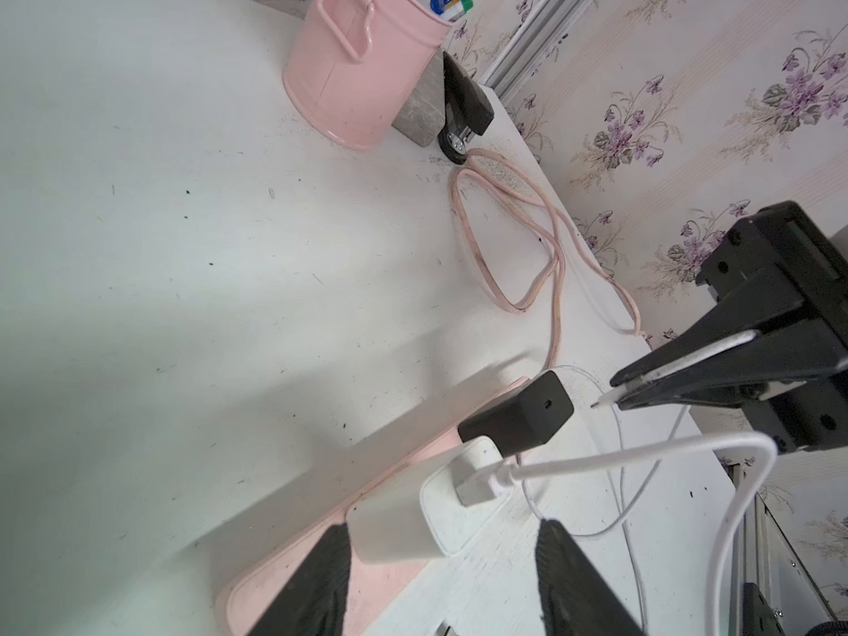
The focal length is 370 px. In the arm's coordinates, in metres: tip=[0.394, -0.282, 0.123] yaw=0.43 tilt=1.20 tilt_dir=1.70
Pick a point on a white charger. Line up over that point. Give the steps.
White charger: at (412, 519)
Spot straight below the gripper: (297, 575)
Offset right in the image ≈ 0.011 m
Offset up in the image ≈ 0.012 m
Image right, in the arm's axes = (cos(yaw), sin(yaw)) = (cos(0.43), sin(0.43)) = (0.909, 0.417)
Image up, in the arm's axes = (-sin(yaw), cos(yaw)) = (-0.417, 0.909)
Move = offset right × image right + offset up × image up = 0.011 × (0.909, 0.417) + 0.012 × (-0.417, 0.909) = (0.005, 0.015) m
New position = tip + move = (0.394, -0.282) + (0.005, 0.015) = (0.399, -0.267) m
Distance to move = √(0.005² + 0.015²) = 0.016 m
Lined up to begin with (within 0.02 m)? 0.016 < 0.02, so yes
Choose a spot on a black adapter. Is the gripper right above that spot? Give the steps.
Black adapter: at (514, 415)
Spot straight below the gripper: (297, 575)
Offset right in the image ≈ 0.074 m
Offset up in the image ≈ 0.066 m
Image right, in the arm's axes = (cos(yaw), sin(yaw)) = (cos(0.43), sin(0.43)) = (0.909, 0.417)
Image up, in the arm's axes = (-sin(yaw), cos(yaw)) = (-0.417, 0.909)
Move = offset right × image right + offset up × image up = 0.074 × (0.909, 0.417) + 0.066 × (-0.417, 0.909) = (0.040, 0.091) m
New position = tip + move = (0.394, -0.282) + (0.040, 0.091) = (0.434, -0.191) m
Distance to move = √(0.040² + 0.091²) = 0.099 m
Lined up (within 0.02 m)? 0.099 ≥ 0.02, so no
